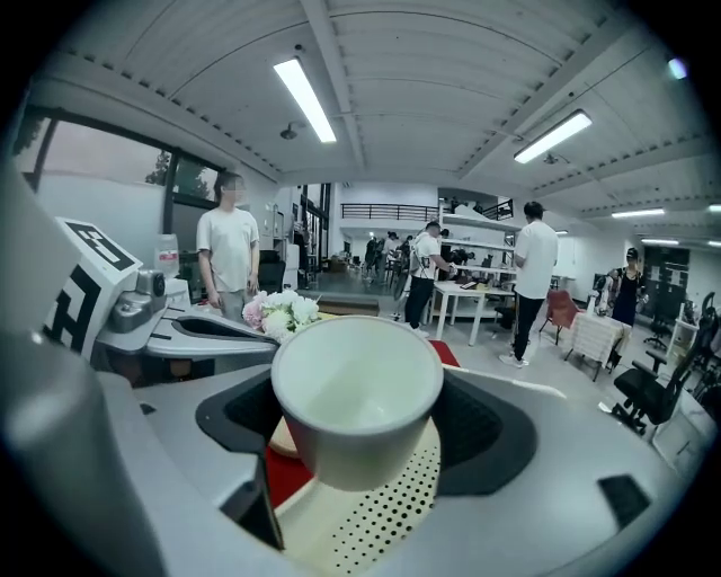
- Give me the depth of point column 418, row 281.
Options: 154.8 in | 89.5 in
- 89.5 in
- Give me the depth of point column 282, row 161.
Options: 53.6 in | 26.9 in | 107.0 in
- 107.0 in
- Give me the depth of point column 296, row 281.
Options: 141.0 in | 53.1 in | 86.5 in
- 141.0 in
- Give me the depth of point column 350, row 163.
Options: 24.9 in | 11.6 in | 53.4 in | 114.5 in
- 114.5 in
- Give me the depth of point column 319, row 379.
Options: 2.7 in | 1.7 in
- 2.7 in
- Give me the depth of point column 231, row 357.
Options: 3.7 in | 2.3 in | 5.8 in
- 3.7 in
